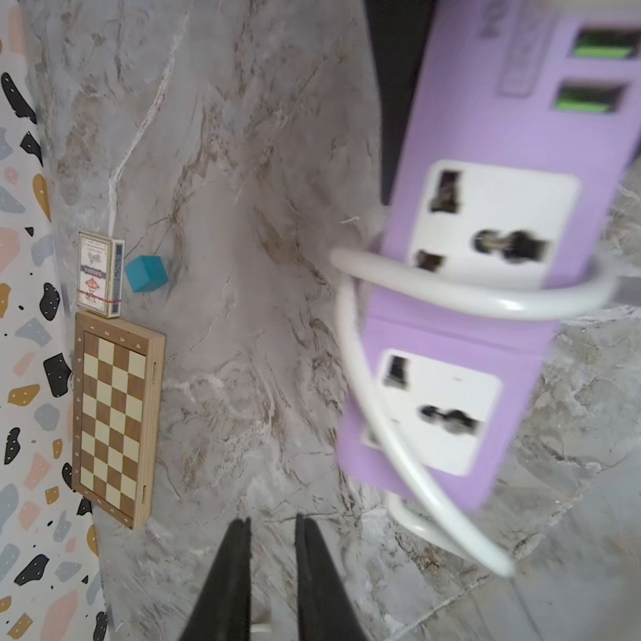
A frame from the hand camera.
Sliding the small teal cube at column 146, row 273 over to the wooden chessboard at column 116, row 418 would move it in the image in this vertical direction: down.
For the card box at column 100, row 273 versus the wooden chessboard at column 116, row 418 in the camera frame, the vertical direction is up.
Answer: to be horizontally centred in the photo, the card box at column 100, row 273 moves right.
